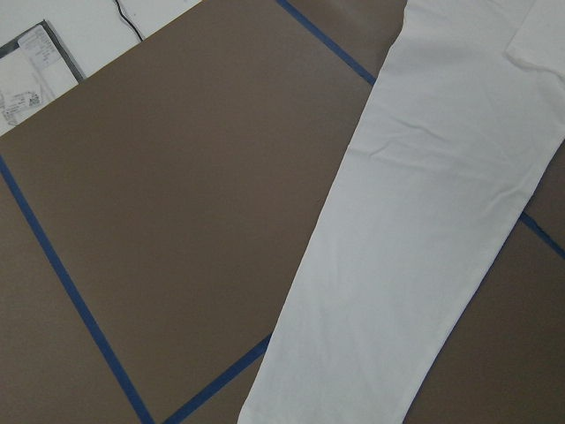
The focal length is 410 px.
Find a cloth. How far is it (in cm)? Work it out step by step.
Position in the image: (460, 132)
Edge pixels: (333, 185), (496, 253)
Apparent size = √((496 − 333)² + (253 − 185)²) = 177 px
Actual size ≈ 17.1 cm
Distance from the camera = focal length × actual size / apparent size = 410 × 17.1 / 177 = 39.6 cm
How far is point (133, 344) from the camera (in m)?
0.40
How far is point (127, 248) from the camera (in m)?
0.43
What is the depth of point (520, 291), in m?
0.38
